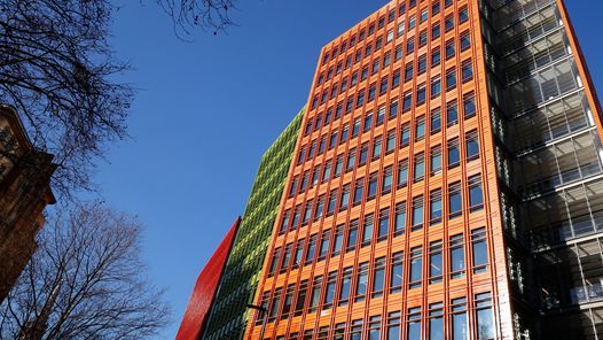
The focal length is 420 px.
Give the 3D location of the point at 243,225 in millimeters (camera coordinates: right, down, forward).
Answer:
(-7607, 7500, 56812)

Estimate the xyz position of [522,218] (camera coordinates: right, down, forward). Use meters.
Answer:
(13.22, 2.91, 23.79)

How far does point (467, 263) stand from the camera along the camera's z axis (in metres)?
20.4

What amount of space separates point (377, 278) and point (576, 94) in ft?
57.6

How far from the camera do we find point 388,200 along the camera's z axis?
27703mm

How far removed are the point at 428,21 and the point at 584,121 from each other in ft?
54.7

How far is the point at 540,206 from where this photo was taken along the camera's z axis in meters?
24.1

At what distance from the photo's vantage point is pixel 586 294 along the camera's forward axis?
757 inches

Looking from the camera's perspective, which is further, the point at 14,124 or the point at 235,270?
the point at 235,270

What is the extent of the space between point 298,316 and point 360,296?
16.8 ft

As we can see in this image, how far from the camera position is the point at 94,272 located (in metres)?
14.9

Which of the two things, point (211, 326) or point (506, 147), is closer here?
point (506, 147)

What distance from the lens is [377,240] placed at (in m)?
26.1

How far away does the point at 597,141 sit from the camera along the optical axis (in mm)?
22879

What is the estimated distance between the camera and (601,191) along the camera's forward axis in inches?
886

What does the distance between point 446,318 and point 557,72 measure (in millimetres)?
20276

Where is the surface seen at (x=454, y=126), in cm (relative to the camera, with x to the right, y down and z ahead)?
(1026, -287, 2717)

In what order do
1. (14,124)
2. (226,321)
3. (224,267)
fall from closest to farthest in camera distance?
(14,124), (226,321), (224,267)

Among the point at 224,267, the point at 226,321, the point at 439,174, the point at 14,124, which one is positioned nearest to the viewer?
the point at 14,124

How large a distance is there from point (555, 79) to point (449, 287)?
18.3 metres

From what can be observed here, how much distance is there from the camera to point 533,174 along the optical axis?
26.1 metres

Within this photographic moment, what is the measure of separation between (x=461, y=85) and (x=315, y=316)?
738 inches

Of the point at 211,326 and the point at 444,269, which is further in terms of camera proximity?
the point at 211,326
